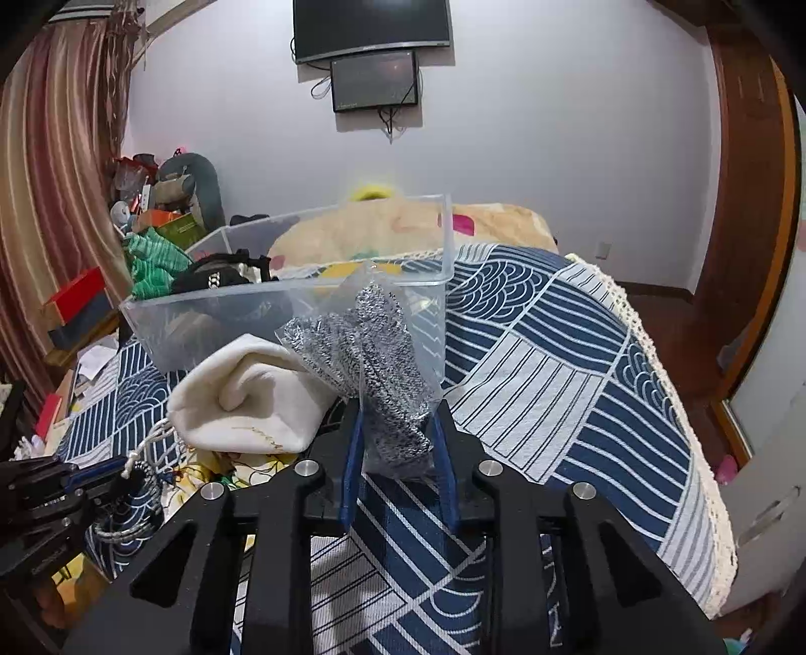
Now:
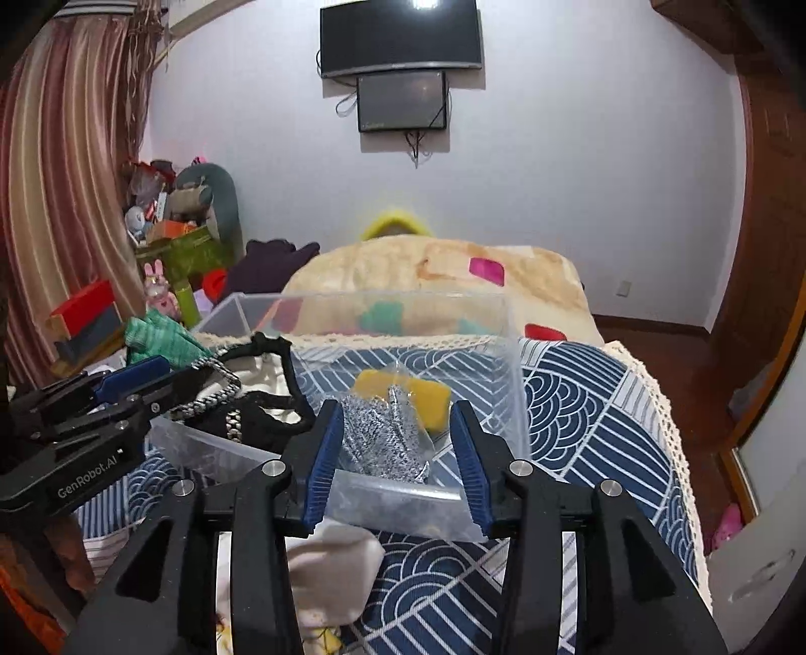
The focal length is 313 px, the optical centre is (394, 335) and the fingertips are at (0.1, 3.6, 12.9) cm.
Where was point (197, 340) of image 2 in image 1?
[188, 255]
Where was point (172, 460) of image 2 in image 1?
[159, 362]
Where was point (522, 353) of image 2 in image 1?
[473, 253]
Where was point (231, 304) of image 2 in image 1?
[218, 235]
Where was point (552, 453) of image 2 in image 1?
[500, 311]
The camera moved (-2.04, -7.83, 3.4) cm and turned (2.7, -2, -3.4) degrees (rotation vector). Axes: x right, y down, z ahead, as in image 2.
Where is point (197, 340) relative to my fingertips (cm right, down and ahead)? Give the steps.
In image 1: (188, 255)
Lens distortion: too large to triangulate
Estimated depth ≈ 22.2 cm
Right of the camera ≈ -16.3 cm
Down from the camera ≈ 0.4 cm
Offset = (right, down, depth) - fingertips = (-16.3, 0.4, 22.2) - (0.1, 3.6, 12.9) = (-16.4, -3.2, 9.3) cm
Between the fingers? no
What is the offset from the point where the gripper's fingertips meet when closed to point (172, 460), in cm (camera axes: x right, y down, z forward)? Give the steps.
In image 1: (159, 362)
Lens distortion: too large to triangulate
Estimated depth ≈ 19.5 cm
Right of the camera ≈ -18.4 cm
Down from the camera ≈ 10.4 cm
Offset = (right, down, depth) - fingertips = (-18.4, 10.4, 19.5) - (0.1, 3.6, 12.9) = (-18.5, 6.8, 6.6) cm
Between the fingers? no
